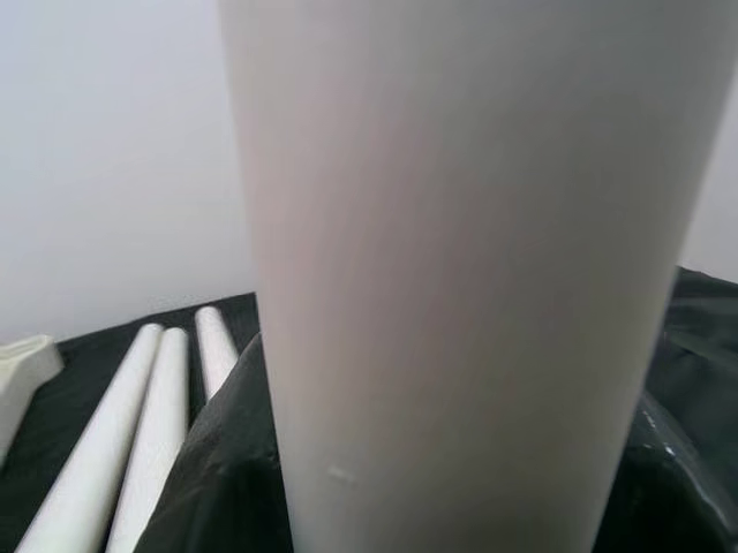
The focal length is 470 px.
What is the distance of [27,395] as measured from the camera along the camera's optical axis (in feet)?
1.37

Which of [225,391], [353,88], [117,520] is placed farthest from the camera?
[117,520]

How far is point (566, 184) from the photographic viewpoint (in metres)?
0.04

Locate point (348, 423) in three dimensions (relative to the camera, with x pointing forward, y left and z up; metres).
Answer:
(0.056, 0.003, -0.018)

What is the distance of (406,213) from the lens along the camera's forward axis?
4.7 centimetres

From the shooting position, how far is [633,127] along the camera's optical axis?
0.143 feet

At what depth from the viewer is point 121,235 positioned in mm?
533

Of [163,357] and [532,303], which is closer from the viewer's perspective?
[532,303]

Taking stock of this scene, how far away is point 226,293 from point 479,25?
22.50 inches

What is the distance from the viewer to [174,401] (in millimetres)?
333

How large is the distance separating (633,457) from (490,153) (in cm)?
4.8

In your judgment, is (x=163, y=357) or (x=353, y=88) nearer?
(x=353, y=88)

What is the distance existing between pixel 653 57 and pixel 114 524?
297 millimetres

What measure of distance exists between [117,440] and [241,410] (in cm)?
29.2

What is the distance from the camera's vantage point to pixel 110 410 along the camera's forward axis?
1.087 ft

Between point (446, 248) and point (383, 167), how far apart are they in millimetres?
10

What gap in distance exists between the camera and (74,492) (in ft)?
0.83

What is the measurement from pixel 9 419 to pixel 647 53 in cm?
47.8

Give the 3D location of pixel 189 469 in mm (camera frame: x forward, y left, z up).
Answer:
(59, 23, -25)

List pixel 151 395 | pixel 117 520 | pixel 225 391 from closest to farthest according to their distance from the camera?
pixel 225 391, pixel 117 520, pixel 151 395

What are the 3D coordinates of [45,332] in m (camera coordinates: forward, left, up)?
(0.534, 0.375, -0.070)

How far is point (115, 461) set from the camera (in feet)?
0.94

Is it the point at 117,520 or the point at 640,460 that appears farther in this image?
the point at 117,520
